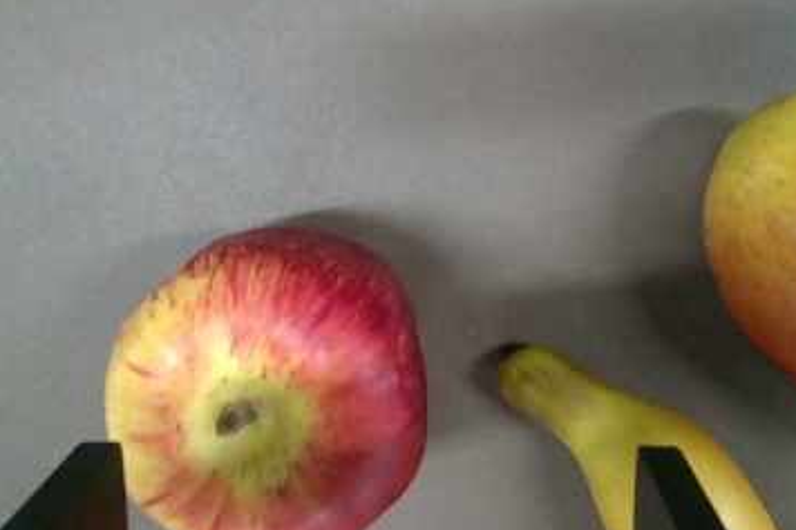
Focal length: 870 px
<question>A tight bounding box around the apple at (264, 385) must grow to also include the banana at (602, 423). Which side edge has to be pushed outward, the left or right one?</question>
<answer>right</answer>
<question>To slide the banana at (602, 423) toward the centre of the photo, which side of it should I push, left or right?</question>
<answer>right</answer>
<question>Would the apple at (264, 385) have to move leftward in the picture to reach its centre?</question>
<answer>no</answer>
